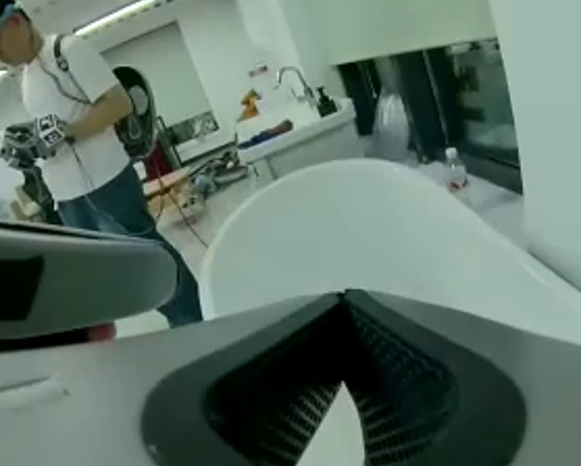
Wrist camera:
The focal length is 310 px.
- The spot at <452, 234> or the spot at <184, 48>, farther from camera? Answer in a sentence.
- The spot at <184, 48> sits farther back.
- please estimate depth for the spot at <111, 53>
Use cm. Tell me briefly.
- Estimated at 452.2 cm.
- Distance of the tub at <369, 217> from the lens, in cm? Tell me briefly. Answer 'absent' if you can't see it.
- 103.6 cm or so.
